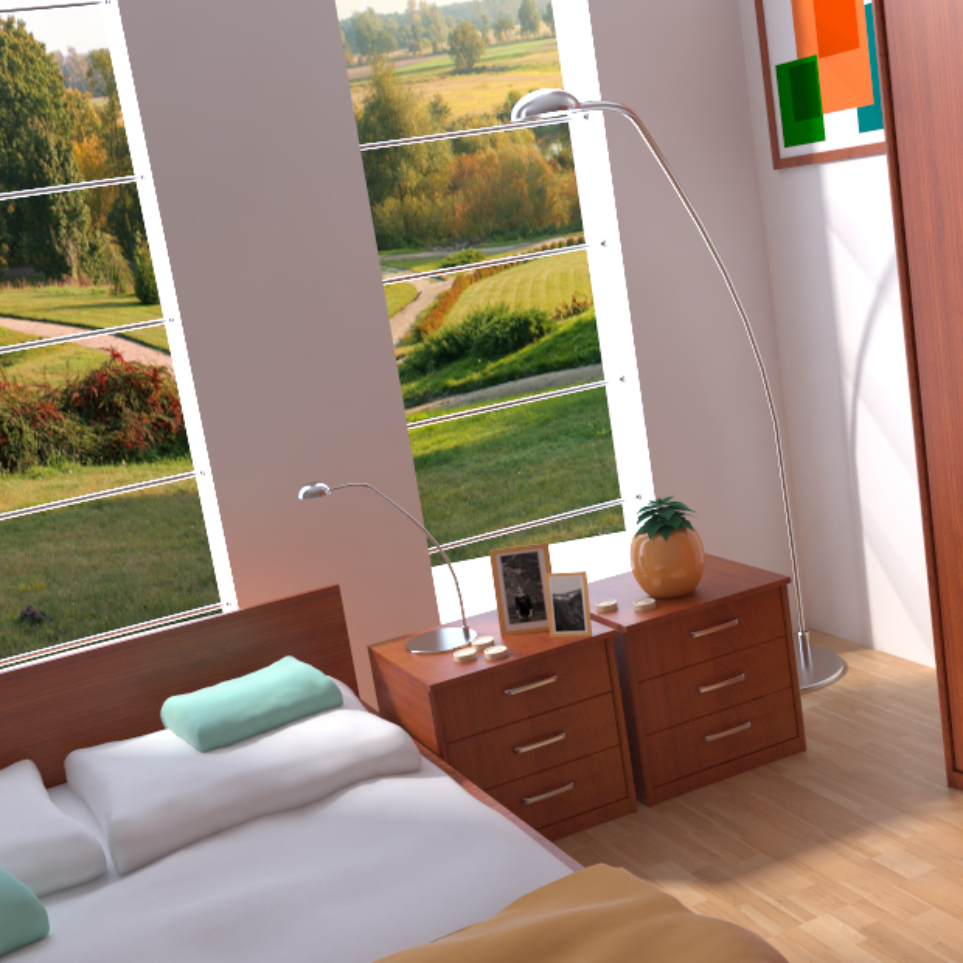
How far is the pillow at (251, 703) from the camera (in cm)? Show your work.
Edges: (171, 731), (329, 676)
Physical size ≈ 35.1 cm
Size in the image = √((329 − 171)² + (731 − 676)²) = 167 px
Focal length ≈ 1380 px
Depth = focal length × physical size ÷ size in the image = 1380 × 35.1 ÷ 167 = 290.0 cm
